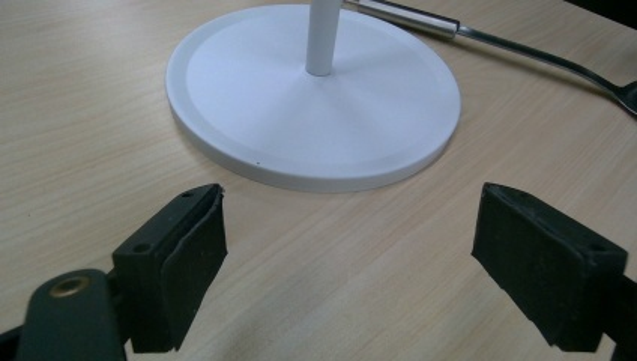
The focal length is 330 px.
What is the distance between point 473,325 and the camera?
0.479 feet

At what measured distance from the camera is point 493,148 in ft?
0.727

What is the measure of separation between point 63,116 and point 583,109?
14.99 inches

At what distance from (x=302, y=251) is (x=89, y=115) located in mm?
162

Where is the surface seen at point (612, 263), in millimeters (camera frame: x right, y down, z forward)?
(55, 15, 60)

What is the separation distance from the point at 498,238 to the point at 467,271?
0.280 feet

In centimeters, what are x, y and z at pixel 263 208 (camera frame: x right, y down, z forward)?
(-2.9, 1.5, 17.4)

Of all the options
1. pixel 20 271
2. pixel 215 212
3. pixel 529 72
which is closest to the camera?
pixel 215 212

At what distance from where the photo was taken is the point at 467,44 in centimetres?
31.5

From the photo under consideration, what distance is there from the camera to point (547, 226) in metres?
0.071

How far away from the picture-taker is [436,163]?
20.7 cm

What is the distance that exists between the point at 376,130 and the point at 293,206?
0.243 ft

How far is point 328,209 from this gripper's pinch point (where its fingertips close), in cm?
6.4

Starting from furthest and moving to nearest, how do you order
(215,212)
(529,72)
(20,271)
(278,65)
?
(529,72), (278,65), (20,271), (215,212)

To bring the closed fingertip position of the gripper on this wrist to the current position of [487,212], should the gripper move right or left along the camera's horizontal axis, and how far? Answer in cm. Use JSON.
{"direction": "right", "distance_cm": 3.8}

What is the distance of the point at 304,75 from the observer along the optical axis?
233mm

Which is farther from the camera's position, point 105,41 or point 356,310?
point 105,41

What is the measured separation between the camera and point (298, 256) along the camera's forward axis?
158 millimetres

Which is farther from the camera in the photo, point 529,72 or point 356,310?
point 529,72

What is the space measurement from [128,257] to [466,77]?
0.286 m

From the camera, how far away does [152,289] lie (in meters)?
0.064

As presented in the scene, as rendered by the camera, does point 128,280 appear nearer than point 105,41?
Yes

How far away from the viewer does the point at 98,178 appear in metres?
0.175

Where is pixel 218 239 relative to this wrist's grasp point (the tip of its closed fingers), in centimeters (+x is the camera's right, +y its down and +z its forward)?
(-3.8, 0.9, -2.1)

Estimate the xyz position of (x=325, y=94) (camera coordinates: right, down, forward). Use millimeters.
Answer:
(4, -59, 223)

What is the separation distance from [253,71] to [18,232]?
15.9 cm

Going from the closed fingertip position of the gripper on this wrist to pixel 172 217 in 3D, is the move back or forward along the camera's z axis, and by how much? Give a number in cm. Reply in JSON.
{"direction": "back", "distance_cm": 3.7}
